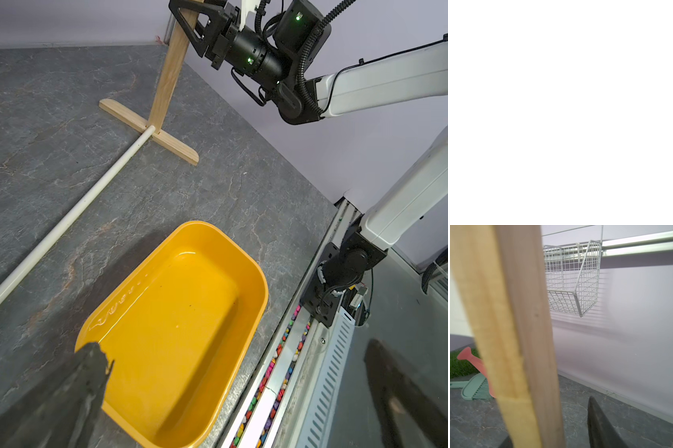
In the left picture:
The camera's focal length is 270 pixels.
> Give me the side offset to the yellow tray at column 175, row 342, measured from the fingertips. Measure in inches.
2.8in to the left
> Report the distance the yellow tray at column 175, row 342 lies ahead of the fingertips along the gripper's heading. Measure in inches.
7.1in
